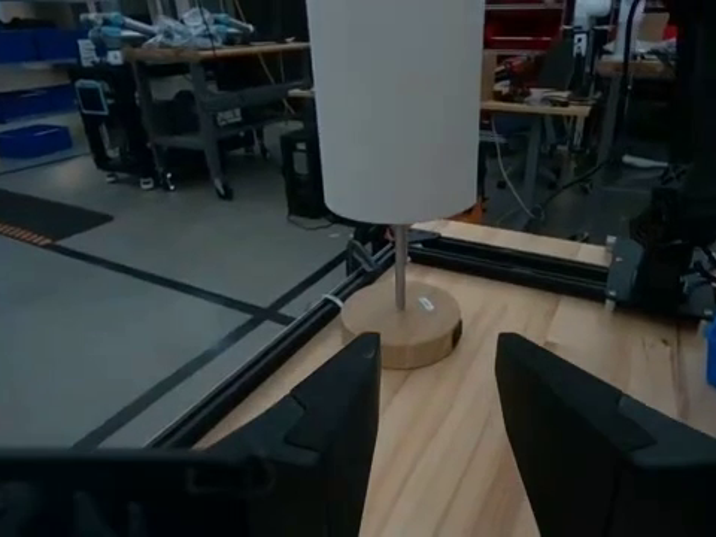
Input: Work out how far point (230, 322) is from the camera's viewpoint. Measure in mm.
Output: 2152 millimeters.
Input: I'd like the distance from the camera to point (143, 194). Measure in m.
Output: 3.843 meters.
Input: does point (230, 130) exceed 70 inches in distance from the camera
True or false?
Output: True.
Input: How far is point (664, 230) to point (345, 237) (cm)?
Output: 241.6 centimeters.
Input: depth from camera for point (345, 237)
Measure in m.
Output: 2.901 meters.
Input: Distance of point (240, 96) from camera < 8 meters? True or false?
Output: True.
